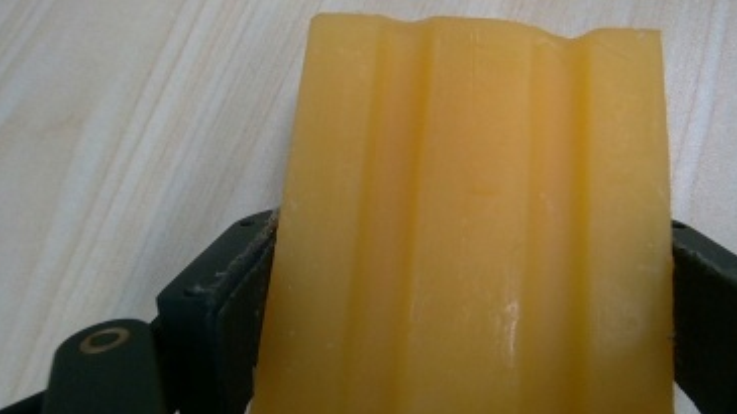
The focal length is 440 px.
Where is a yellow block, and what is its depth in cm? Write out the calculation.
Location: (467, 324)
Edges: (279, 232), (669, 232)
Apparent size = 669 − 279 = 390 px
Real size ≈ 6.6 cm
Depth = focal length × real size / apparent size = 440 × 6.6 / 390 = 7.4 cm
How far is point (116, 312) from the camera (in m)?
0.110
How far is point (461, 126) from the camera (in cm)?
7.6
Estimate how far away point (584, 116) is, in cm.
7.7
